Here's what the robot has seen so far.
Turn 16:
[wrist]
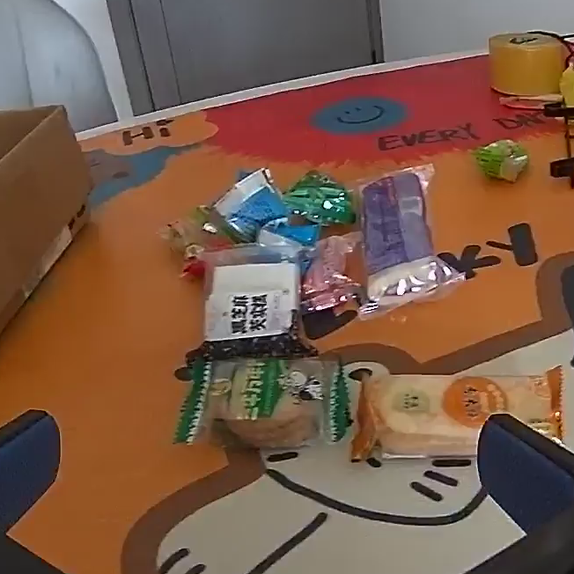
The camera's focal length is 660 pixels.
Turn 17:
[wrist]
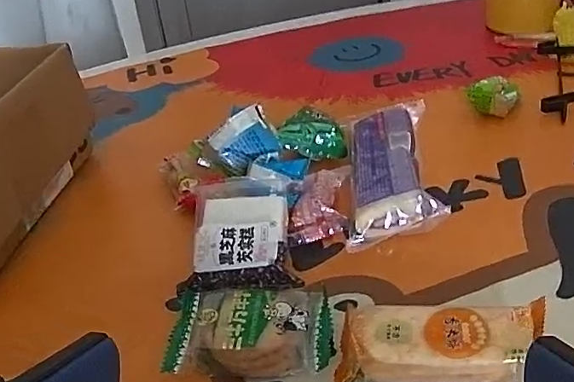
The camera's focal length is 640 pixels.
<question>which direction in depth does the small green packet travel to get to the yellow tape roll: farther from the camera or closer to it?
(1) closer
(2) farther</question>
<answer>2</answer>
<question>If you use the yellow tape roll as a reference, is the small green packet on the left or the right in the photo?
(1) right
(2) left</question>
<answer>2</answer>
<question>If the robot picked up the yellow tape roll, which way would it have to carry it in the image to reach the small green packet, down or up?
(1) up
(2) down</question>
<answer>2</answer>
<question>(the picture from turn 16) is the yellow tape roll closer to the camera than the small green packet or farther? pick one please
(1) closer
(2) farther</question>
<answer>2</answer>
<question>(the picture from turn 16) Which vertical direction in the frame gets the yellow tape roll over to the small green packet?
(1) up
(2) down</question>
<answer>2</answer>
